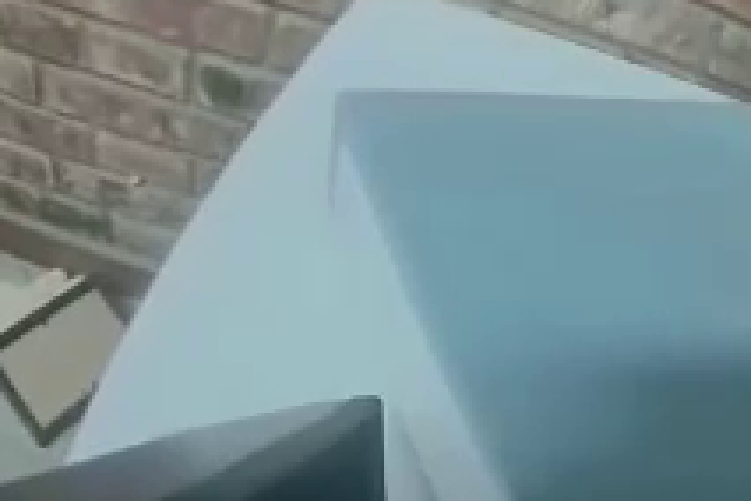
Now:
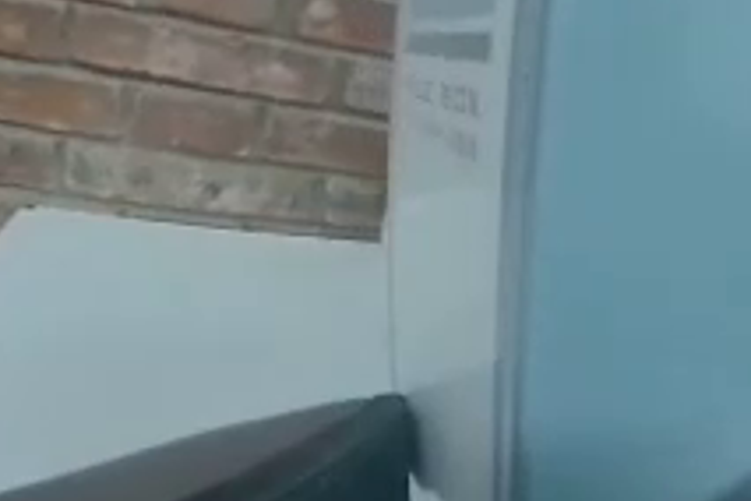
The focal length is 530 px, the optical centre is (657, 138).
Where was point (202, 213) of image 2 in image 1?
[587, 31]
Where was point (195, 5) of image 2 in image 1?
out of view
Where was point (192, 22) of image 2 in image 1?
out of view
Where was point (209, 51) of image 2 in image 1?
out of view
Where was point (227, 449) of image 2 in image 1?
on the gripper
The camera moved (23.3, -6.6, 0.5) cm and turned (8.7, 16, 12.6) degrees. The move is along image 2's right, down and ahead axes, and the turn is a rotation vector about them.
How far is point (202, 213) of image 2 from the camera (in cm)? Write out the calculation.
In image 1: (587, 31)
Lens distortion: too large to triangulate
Estimated depth ≈ 40.4 cm
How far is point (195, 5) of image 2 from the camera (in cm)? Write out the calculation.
In image 1: out of view, so can't triangulate
Estimated depth ≈ 35.4 cm
